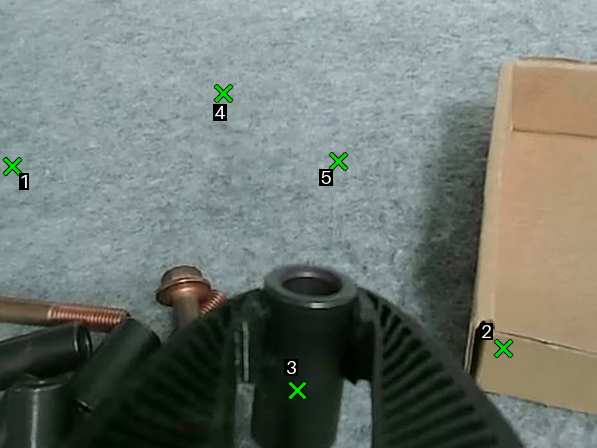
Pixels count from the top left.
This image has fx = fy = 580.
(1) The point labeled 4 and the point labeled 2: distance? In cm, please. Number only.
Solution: 23
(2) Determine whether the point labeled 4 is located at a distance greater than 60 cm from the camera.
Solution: No
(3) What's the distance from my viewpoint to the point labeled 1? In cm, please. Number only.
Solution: 32
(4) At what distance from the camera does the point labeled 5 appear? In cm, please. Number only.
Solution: 29
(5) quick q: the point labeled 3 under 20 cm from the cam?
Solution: Yes
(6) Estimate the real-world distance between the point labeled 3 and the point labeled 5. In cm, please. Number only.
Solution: 18
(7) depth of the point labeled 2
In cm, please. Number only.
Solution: 18
